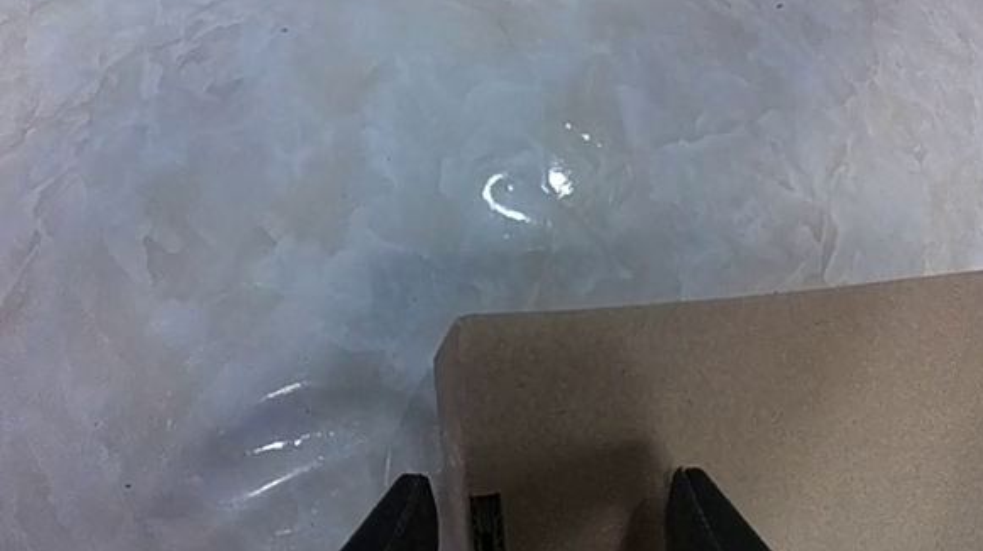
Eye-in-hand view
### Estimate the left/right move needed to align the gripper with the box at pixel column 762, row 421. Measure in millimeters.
Right: 41 millimetres.

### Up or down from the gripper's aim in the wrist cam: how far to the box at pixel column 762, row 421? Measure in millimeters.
Up: 4 millimetres.

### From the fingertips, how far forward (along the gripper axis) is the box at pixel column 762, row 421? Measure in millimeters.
12 millimetres.

